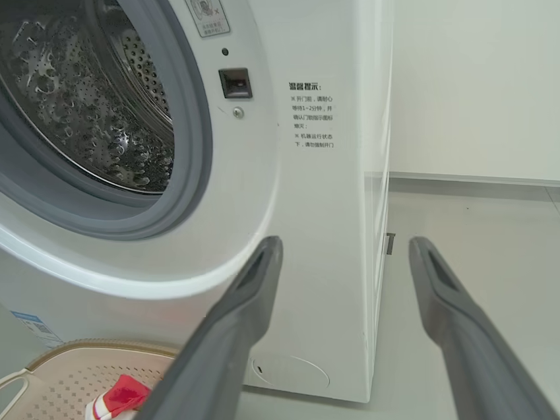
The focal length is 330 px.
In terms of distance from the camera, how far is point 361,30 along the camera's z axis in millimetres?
179

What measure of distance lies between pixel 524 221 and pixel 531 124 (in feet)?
0.789

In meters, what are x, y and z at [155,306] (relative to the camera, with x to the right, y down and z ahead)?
(-0.149, 0.117, 0.416)

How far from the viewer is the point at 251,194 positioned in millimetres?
291

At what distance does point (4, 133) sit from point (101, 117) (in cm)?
21.8

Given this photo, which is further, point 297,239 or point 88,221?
point 88,221

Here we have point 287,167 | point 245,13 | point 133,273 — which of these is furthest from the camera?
point 133,273

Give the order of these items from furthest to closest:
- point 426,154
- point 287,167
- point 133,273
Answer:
point 426,154 > point 133,273 > point 287,167

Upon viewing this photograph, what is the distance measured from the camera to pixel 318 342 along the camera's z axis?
0.369 m

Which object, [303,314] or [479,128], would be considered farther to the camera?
[479,128]

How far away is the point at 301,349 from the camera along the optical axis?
1.270 ft

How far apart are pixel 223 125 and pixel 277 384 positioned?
1.229 feet

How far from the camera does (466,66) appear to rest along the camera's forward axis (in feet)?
2.150

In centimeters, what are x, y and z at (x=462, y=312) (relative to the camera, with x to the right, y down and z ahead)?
(4.0, 2.3, 6.6)

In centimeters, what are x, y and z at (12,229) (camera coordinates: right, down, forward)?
(-32.9, 2.4, 44.3)

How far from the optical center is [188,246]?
14.24 inches

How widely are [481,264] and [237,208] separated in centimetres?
59.4

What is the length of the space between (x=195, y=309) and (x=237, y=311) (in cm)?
34.3

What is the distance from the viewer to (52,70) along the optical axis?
54.3cm

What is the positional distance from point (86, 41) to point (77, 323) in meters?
0.468

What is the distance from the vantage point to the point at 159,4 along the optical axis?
223 millimetres

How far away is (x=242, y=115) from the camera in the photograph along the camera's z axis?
0.248m

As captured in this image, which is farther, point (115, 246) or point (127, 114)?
point (127, 114)
